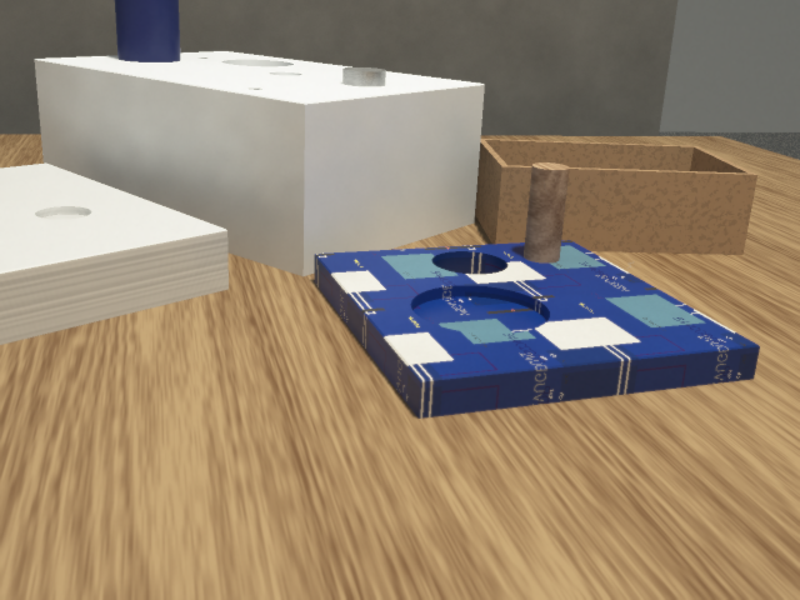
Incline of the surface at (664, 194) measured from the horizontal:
90 degrees
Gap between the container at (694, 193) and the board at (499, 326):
2 centimetres
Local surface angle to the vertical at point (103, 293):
0 degrees
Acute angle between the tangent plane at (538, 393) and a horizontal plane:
90 degrees
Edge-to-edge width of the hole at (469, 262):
3 centimetres
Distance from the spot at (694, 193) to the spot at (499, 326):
16 centimetres
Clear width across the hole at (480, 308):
5 centimetres
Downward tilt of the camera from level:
20 degrees
